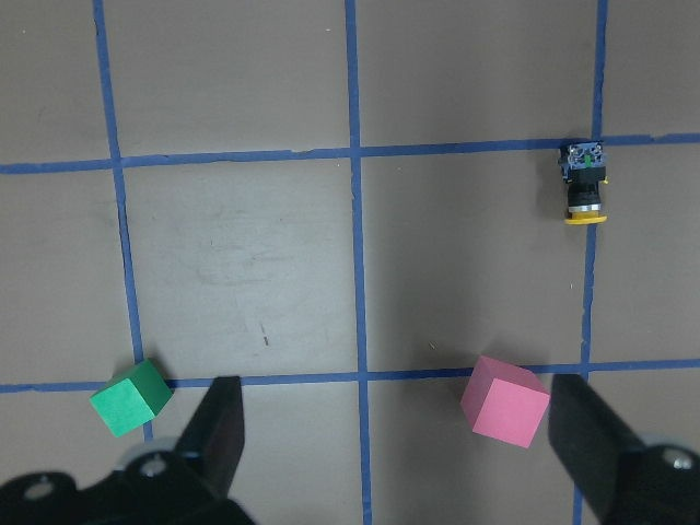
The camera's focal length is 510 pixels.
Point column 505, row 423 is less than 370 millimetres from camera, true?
no
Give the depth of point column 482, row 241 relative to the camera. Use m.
approximately 0.523 metres
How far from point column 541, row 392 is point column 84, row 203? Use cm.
approximately 48.8 centimetres
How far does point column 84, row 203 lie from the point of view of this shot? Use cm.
approximately 51.4 centimetres
